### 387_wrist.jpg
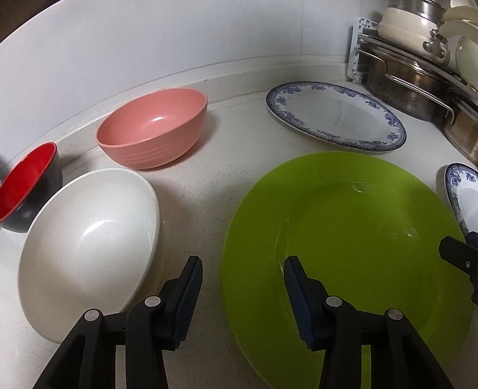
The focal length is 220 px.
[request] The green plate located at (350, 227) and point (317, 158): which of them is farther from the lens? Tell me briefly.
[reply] Point (317, 158), by depth.
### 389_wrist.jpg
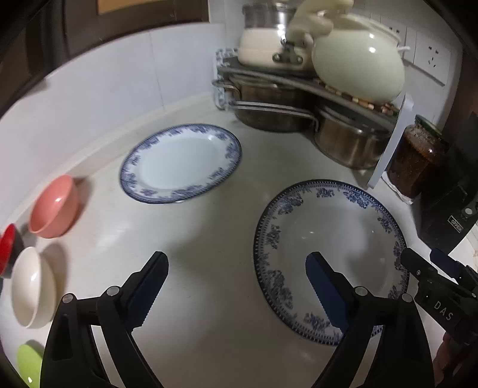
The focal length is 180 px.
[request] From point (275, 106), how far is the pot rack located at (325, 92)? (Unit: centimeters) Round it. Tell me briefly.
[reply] Estimated: 10 cm.
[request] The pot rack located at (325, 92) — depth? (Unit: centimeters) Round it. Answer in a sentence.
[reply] The camera is 20 cm from the pot rack located at (325, 92).
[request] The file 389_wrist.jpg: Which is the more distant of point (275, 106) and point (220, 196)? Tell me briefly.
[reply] Probably point (275, 106).
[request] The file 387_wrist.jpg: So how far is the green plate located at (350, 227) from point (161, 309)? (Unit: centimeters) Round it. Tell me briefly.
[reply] 14 cm
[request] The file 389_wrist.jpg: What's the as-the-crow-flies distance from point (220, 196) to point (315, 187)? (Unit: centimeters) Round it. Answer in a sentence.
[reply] That's roughly 13 cm.
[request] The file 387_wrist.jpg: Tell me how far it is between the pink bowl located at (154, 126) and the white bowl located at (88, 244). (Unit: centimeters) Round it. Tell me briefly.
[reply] Roughly 16 cm.
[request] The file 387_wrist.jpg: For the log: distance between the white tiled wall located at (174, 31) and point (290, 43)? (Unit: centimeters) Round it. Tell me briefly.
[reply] Approximately 20 cm.
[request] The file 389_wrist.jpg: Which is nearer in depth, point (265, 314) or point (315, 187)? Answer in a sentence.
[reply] The nearer one is point (265, 314).
